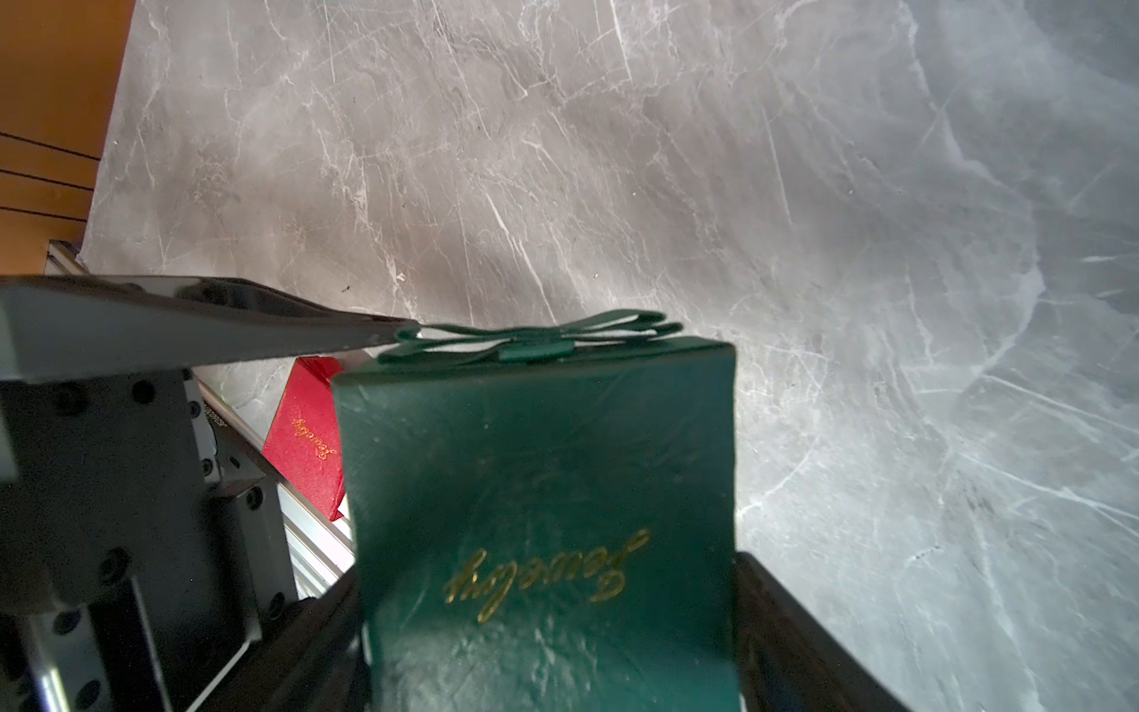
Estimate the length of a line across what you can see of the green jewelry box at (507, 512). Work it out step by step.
Real size ~ 8.0 cm
Edges: (351, 515), (733, 510)
Apparent size = sqrt((733 - 351)**2 + (515 - 510)**2) = 382 px
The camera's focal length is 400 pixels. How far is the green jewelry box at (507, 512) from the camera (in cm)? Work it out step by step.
Depth = focal length * real size / apparent size = 400 * 8.0 / 382 = 8.4 cm
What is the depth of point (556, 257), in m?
0.27
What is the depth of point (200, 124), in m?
0.37
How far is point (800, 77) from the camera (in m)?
0.22
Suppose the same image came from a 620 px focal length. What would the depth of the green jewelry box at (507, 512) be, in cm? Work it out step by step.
Depth = focal length * real size / apparent size = 620 * 8.0 / 382 = 13.0 cm
